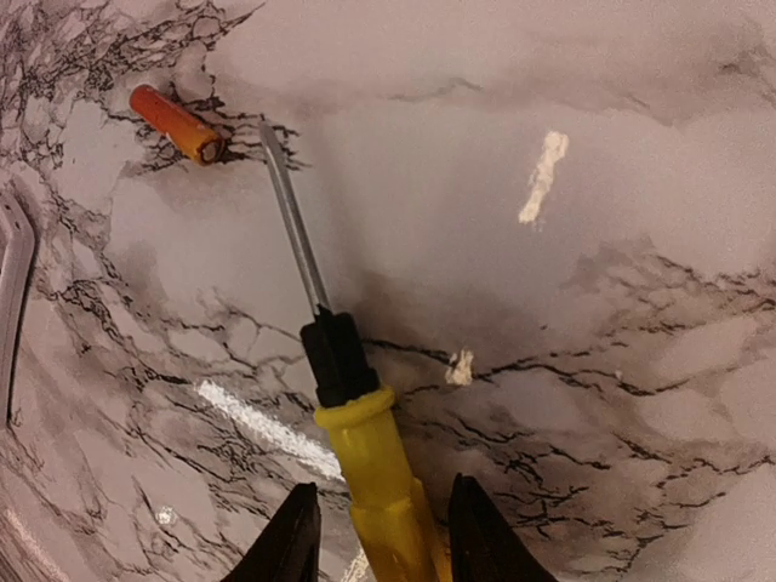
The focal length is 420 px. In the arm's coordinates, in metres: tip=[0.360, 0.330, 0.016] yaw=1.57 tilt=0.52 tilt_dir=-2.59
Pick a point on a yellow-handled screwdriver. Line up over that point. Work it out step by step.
Yellow-handled screwdriver: at (392, 515)
Going straight down, the gripper lands at: (388, 497)
Error right in the picture ≈ 0.004 m
Error up in the picture ≈ 0.002 m
Picture right, in the arm's axes = (cos(yaw), sin(yaw)) = (cos(1.57), sin(1.57)) = (0.001, 1.000)
Picture up, in the arm's axes = (-sin(yaw), cos(yaw)) = (-1.000, 0.001)
Move = error right × picture right + error up × picture up = 0.004 × (0.001, 1.000) + 0.002 × (-1.000, 0.001) = (-0.002, 0.004) m
Goal = tip + move = (0.360, 0.330) + (-0.002, 0.004) = (0.358, 0.334) m
Distance to move = √((-0.002)² + 0.004²) = 0.004 m
Lined up to begin with (within 0.02 m)? 0.004 < 0.02, so yes
